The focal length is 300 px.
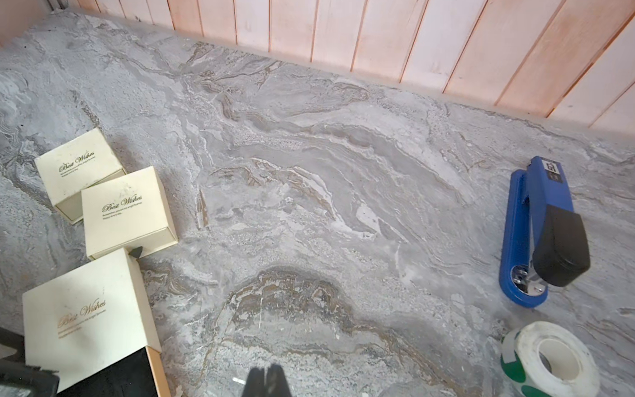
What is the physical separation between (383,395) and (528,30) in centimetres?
42.5

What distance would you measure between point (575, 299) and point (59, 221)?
538 millimetres

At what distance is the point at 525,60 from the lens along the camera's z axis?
0.443 meters

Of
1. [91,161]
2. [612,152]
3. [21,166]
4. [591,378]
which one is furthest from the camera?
[612,152]

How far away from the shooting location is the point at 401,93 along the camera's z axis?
0.480 meters

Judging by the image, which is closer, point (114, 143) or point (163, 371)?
point (163, 371)

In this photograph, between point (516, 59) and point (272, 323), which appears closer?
point (272, 323)

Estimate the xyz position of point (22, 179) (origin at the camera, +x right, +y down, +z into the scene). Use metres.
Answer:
(-0.377, -0.023, 0.332)

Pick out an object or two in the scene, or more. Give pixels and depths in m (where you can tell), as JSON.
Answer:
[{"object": "pale glint", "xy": [239, 379]}, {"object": "marble worktop", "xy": [320, 225], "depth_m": 0.340}]

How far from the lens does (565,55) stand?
1.405ft

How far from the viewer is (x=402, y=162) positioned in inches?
15.88

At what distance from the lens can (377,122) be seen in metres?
0.440

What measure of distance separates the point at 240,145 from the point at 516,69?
37.2 centimetres

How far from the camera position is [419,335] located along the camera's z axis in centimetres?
28.7

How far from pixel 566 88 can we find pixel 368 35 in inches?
10.12

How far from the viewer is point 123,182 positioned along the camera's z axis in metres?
0.301

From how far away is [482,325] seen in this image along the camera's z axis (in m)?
0.299

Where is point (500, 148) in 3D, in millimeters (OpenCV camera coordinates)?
(224, -57, 429)
